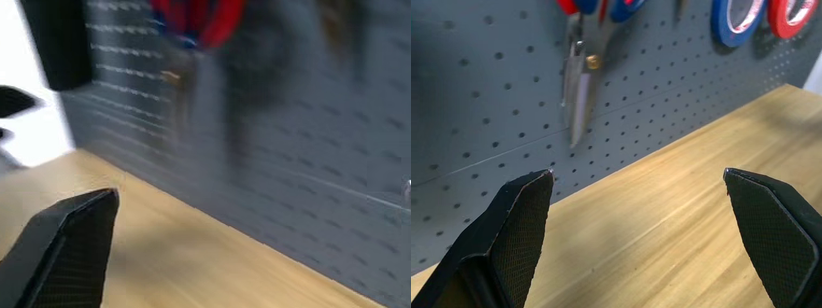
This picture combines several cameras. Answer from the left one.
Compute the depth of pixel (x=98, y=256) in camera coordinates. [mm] about 89 millimeters
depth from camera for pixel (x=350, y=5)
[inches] about 10.0 inches
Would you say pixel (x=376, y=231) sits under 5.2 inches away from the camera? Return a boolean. false
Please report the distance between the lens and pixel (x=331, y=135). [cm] about 30.8 centimeters
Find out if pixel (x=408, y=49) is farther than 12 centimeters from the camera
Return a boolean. true
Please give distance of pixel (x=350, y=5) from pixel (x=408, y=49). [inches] about 1.7 inches
